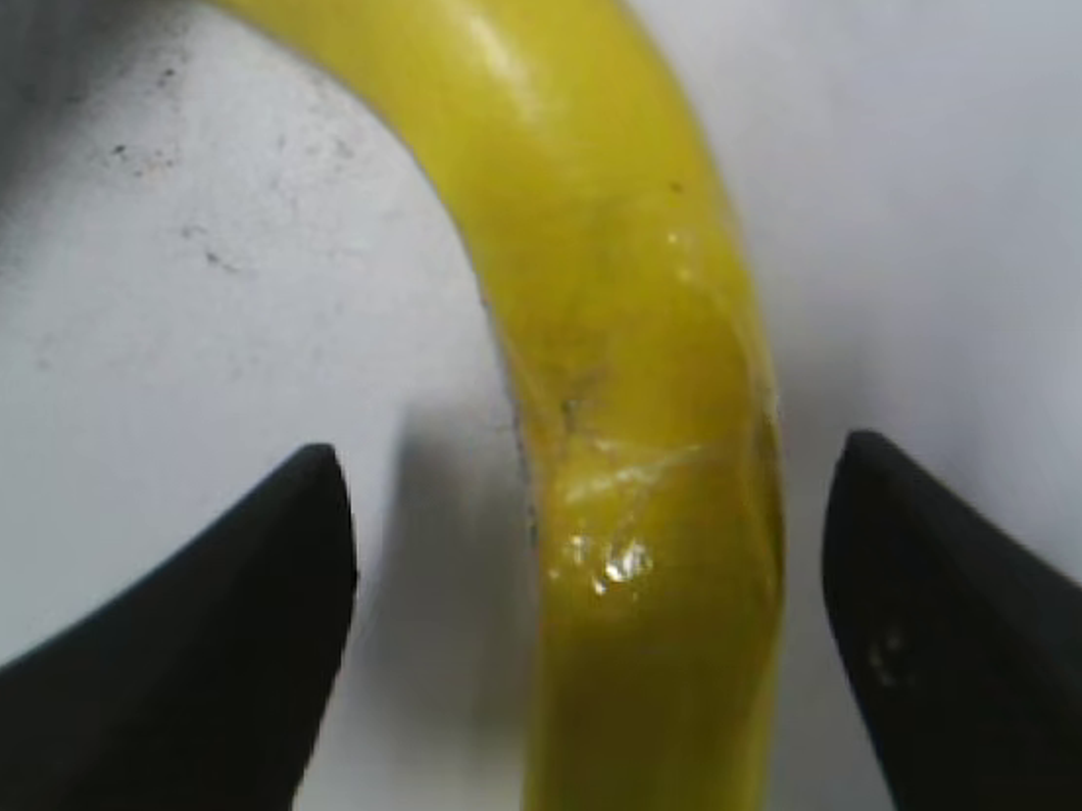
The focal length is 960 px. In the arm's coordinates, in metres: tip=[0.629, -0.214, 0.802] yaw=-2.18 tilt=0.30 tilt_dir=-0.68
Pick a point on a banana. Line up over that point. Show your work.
Banana: at (602, 281)
Going straight down, the gripper lands at: (596, 522)
Offset right in the picture ≈ -0.001 m
Offset up in the picture ≈ 0.032 m
Picture right, in the arm's axes = (cos(yaw), sin(yaw)) = (cos(-2.18), sin(-2.18)) = (-0.572, -0.820)
Picture up, in the arm's axes = (-sin(yaw), cos(yaw)) = (0.820, -0.572)
Move = offset right · picture right + offset up · picture up = -0.001 · (-0.572, -0.820) + 0.032 · (0.820, -0.572) = (0.027, -0.017) m
Target = tip + move = (0.629, -0.214) + (0.027, -0.017) = (0.656, -0.231) m
Distance to move = √(0.027² + (-0.017)²) = 0.032 m
Lined up to begin with (within 0.02 m)? 0.032 ≥ 0.02, so no
